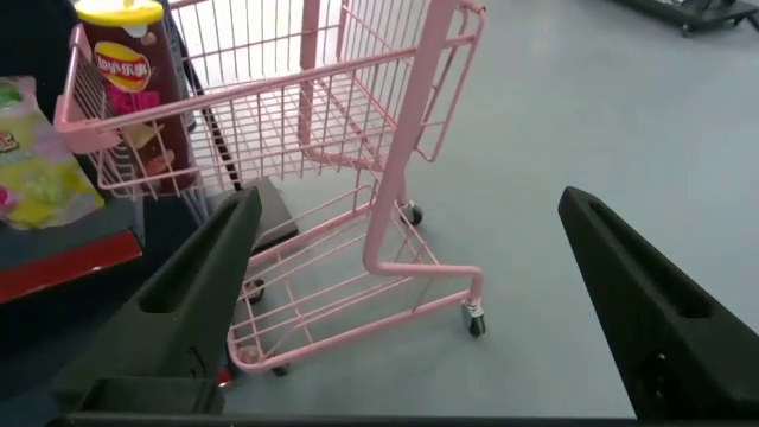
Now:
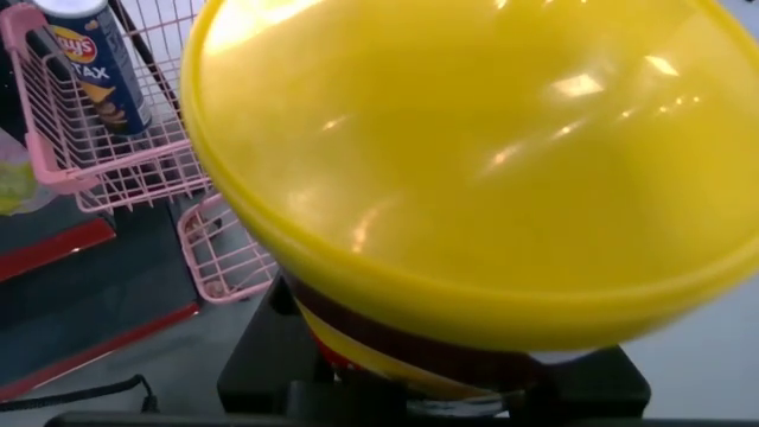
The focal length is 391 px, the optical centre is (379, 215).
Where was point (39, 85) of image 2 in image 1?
[91, 84]
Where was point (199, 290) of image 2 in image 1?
[231, 353]
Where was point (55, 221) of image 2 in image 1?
[82, 233]
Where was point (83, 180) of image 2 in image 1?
[103, 134]
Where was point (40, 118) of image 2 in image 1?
[81, 97]
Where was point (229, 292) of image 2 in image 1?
[263, 357]
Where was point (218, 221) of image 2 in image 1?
[259, 280]
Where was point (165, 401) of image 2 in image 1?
out of view
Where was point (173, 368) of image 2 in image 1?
out of view
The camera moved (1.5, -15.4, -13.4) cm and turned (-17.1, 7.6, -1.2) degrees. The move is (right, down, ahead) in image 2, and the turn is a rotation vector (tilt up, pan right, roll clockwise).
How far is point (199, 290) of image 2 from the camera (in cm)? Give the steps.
Same point in image 1: (231, 353)
Lens distortion: small
Corrected for the turn = (231, 353) rotated by (17.1, -7.6, 1.2) degrees = (177, 232)
Parallax in y = 232 − 290 = -58 px
Pixels from centre = 232 − 215 = 17 px
Depth = (focal length × move down − pixels from centre × move ahead) ÷ parallax = (391 × (-15.4) − 17 × (-13.4)) ÷ (-58) = (-6021.4 − (-227.8)) ÷ (-58) = -5793.6 ÷ (-58) = 99.9 cm
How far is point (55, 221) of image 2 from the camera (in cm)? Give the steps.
Same point in image 1: (82, 233)
Lens distortion: small
Corrected for the turn = (82, 233) rotated by (17.1, -7.6, 1.2) degrees = (-22, 101)
Parallax in y = 101 − 221 = -120 px
Pixels from centre = 101 − 215 = -114 px
Depth = (focal length × move down − pixels from centre × move ahead) ÷ parallax = (391 × (-15.4) − (-114) × (-13.4)) ÷ (-120) = (-6021.4 − 1527.6) ÷ (-120) = -7549 ÷ (-120) = 62.9 cm
